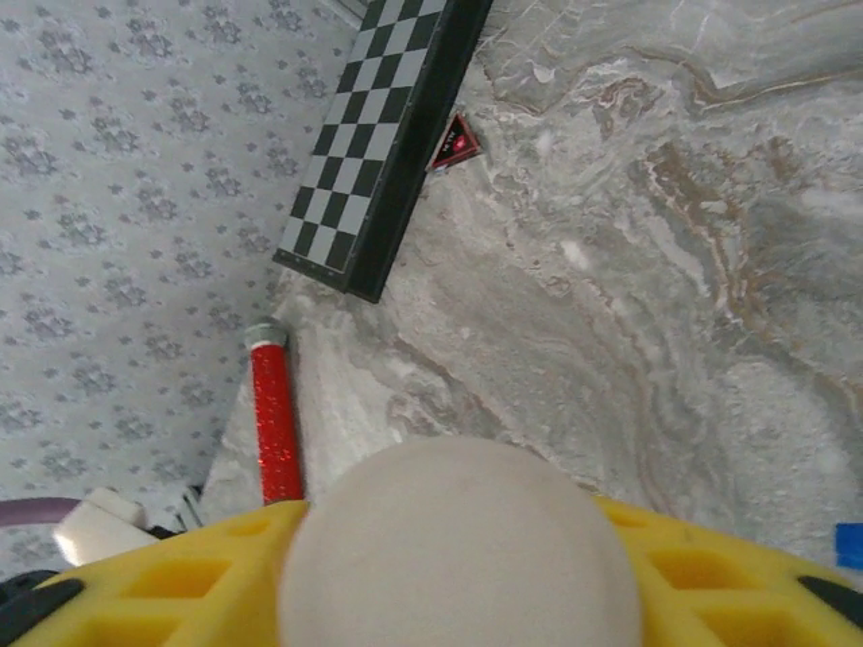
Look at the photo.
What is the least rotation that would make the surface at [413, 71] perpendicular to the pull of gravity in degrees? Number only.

2

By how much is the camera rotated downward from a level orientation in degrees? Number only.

43

